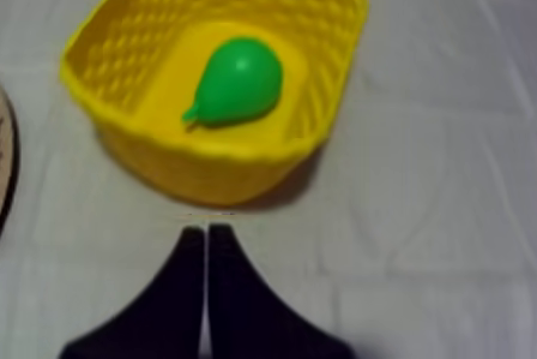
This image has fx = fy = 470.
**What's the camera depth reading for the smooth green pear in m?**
~0.366 meters

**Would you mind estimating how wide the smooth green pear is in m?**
~0.064 meters

